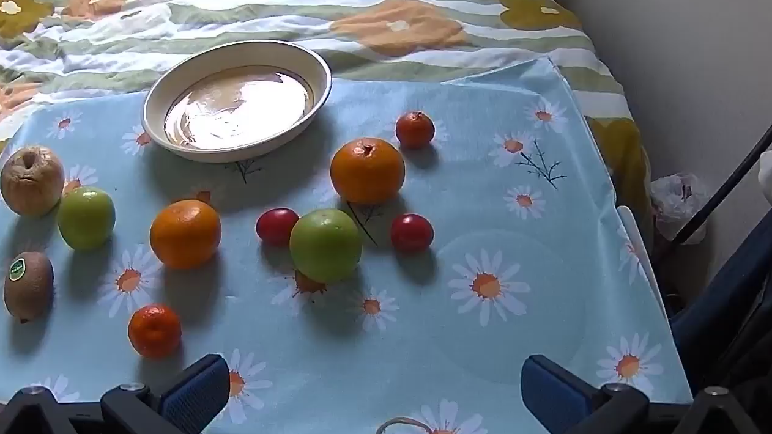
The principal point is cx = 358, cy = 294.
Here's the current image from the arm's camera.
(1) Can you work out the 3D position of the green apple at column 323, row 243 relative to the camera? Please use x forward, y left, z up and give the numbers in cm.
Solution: (31.9, 3.3, 0.5)
